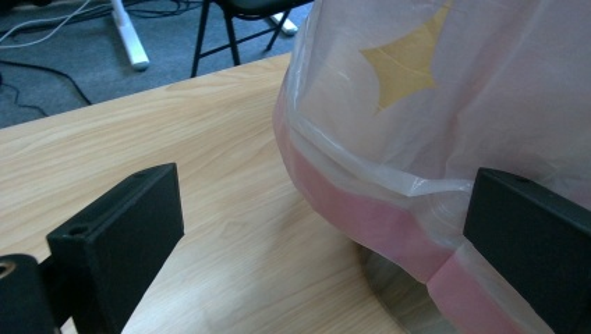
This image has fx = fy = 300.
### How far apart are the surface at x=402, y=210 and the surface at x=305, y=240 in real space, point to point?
12.0 cm

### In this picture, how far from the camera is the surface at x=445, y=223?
11.2 cm

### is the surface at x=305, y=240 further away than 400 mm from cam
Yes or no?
no

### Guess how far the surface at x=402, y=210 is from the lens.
12.5 cm

